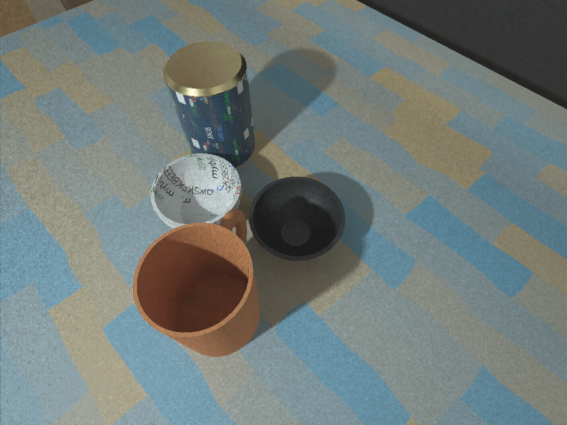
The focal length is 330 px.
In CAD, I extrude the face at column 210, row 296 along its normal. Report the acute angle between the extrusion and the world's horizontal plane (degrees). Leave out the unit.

90

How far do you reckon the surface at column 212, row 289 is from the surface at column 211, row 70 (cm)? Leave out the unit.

19.3

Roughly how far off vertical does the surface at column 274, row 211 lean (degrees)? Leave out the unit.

40

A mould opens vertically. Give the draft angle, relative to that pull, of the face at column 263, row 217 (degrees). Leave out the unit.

36

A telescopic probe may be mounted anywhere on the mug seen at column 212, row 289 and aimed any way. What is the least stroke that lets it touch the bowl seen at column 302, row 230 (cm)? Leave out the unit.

0.4

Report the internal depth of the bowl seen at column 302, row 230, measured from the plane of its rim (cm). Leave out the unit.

3.4

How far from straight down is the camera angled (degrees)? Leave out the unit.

30

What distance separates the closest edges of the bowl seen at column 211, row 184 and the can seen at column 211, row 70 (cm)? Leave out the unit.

0.8

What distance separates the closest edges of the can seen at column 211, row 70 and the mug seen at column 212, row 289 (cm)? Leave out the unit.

9.1

